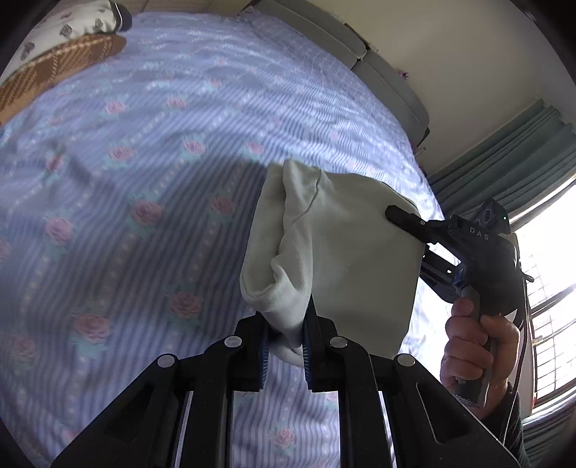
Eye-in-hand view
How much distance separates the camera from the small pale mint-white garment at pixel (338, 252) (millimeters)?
151 millimeters.
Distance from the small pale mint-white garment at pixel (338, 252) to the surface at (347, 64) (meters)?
1.761 meters.
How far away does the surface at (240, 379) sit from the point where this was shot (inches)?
2.4 inches.
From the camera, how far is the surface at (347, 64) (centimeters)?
119.5 centimeters.
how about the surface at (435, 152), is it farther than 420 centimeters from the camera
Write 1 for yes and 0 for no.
0
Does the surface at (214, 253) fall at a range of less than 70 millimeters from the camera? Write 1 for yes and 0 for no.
0
